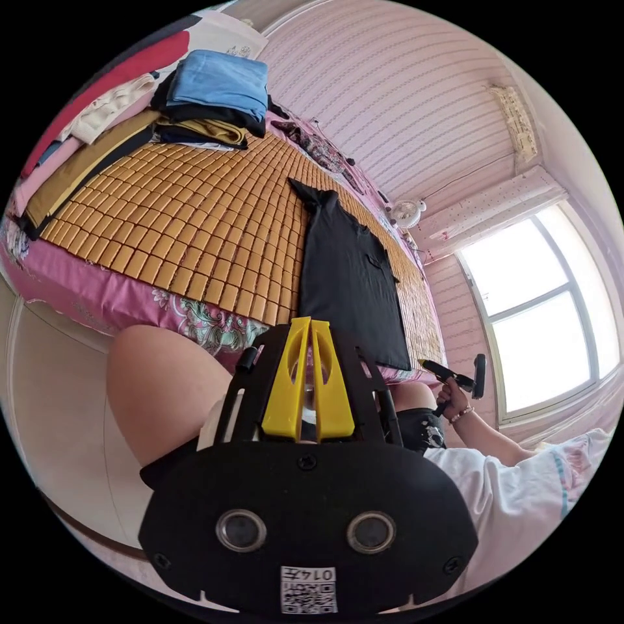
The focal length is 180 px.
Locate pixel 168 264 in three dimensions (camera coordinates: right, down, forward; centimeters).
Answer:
(-20.7, -7.5, 20.1)

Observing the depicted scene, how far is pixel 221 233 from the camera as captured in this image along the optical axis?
0.906 ft

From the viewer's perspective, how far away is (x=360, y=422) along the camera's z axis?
62mm

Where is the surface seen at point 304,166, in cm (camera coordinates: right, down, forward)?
(-4.4, -65.2, 62.3)

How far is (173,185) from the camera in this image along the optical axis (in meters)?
0.223

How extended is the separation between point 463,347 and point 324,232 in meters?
1.921

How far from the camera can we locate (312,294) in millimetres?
380

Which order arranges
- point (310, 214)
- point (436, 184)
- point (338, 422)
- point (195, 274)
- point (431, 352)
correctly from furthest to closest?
point (436, 184) > point (431, 352) > point (310, 214) > point (195, 274) > point (338, 422)

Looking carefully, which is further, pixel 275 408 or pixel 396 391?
pixel 396 391

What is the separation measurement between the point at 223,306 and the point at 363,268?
0.485 m

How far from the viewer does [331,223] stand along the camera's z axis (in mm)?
555

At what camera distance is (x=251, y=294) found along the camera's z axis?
0.918 feet

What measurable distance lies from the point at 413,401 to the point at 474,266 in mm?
2204

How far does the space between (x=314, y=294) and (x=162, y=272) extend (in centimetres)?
28.4

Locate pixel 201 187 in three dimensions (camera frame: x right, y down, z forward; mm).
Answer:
(-225, -259, 266)

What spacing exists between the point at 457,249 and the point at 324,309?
2.308m

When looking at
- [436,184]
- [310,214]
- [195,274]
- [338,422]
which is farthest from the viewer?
[436,184]

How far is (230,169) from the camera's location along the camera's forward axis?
33.4cm

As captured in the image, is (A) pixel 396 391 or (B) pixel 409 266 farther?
(B) pixel 409 266

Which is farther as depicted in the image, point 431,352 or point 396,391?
point 431,352

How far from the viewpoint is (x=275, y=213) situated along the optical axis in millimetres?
385

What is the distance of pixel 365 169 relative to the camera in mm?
1530

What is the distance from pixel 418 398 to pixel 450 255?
2.133 metres
